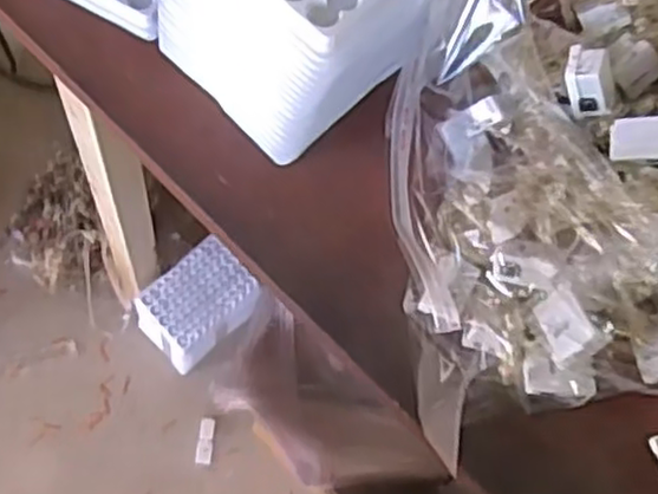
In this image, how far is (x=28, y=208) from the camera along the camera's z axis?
1.070 meters

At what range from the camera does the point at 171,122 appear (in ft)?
1.251

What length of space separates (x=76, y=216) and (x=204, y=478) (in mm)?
374

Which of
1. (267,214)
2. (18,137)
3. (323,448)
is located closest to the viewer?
(267,214)

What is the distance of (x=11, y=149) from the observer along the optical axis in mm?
1093

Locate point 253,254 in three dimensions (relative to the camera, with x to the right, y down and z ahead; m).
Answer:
(-0.036, 0.003, 0.371)

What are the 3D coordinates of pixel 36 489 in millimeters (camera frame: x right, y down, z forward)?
(-368, 302, 987)

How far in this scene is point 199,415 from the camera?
1.039 m

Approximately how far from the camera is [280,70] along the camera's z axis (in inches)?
12.94

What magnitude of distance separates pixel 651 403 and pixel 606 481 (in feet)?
0.125

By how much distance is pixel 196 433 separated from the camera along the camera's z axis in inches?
40.67

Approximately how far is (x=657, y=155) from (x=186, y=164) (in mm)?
202

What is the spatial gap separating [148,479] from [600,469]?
29.57 inches

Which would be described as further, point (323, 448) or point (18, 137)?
point (18, 137)

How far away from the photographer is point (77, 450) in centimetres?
100.5

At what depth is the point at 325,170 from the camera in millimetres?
390

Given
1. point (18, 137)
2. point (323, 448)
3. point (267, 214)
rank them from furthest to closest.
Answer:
1. point (18, 137)
2. point (323, 448)
3. point (267, 214)

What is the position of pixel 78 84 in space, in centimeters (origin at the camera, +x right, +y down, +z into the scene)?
(-12.7, -8.2, 38.7)

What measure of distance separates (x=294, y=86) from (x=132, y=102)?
0.324 feet

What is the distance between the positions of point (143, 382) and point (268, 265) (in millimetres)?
729

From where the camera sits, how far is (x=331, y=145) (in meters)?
0.393
